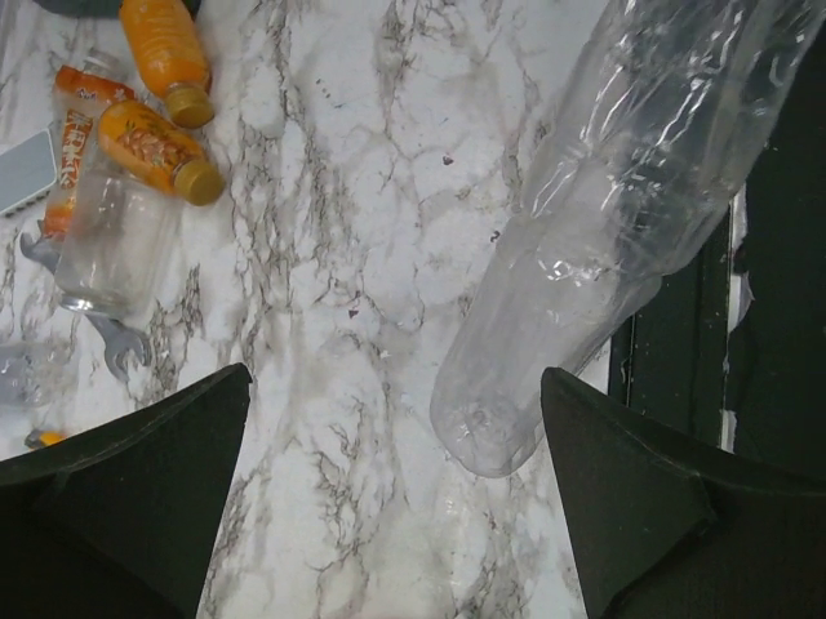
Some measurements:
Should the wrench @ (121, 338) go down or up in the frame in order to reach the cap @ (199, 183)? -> up
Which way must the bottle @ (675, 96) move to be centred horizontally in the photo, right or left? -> left
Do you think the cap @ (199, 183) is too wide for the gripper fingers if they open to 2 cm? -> Yep
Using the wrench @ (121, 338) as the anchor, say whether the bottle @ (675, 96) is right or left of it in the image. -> right
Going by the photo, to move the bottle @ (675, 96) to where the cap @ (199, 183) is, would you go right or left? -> left
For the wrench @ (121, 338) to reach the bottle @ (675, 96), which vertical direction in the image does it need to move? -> up
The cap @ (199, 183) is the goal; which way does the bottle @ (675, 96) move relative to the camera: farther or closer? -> farther
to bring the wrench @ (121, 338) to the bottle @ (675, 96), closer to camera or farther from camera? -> closer
